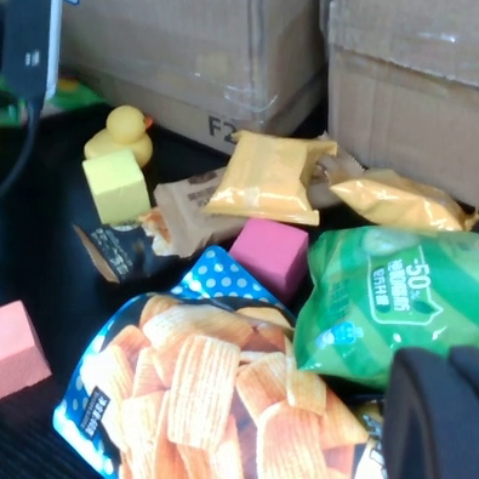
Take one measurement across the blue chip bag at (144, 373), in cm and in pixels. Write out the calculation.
Real size ≈ 13.5 cm
Edges: (69, 442), (252, 277)
Apparent size = sqrt((252 - 69)^2 + (442 - 277)^2) = 246 px
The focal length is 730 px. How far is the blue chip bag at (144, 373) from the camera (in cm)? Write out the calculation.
Distance from the camera = focal length * real size / apparent size = 730 * 13.5 / 246 = 40.1 cm
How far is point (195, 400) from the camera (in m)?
0.366
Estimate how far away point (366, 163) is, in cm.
51.7
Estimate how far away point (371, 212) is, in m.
0.439
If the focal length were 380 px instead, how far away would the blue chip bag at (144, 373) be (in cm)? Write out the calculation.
Distance from the camera = focal length * real size / apparent size = 380 * 13.5 / 246 = 20.9 cm
